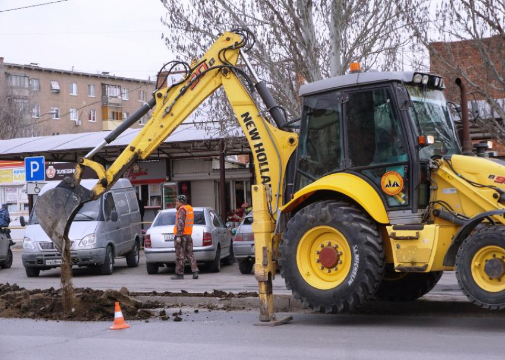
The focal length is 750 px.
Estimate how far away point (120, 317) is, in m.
10.094
